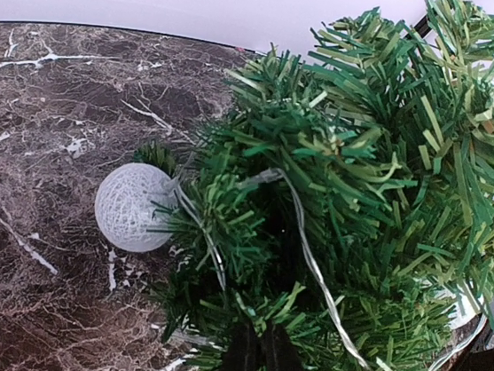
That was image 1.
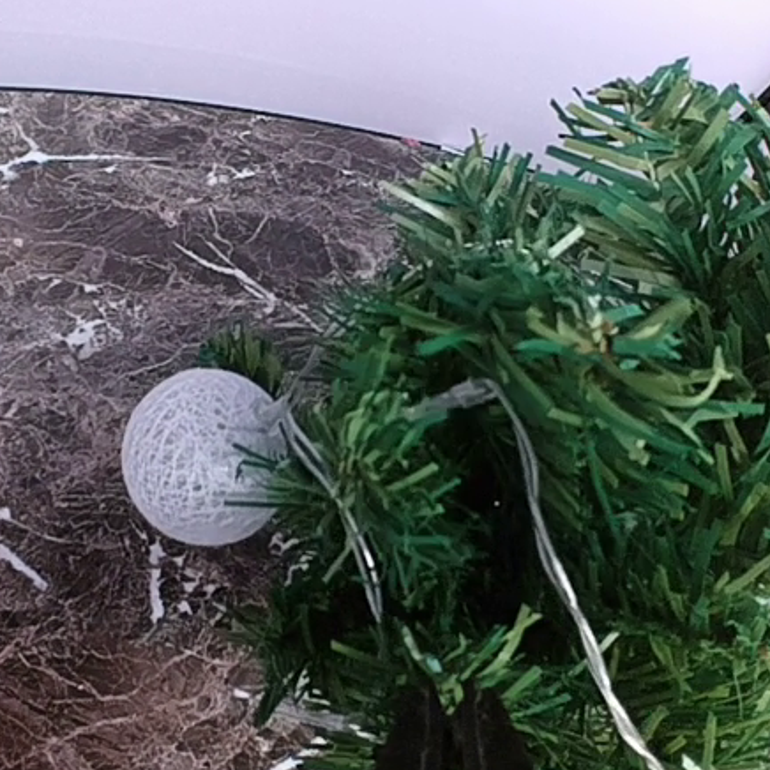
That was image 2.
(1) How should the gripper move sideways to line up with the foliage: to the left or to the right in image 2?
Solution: Right
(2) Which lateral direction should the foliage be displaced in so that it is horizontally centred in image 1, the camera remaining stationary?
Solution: Left
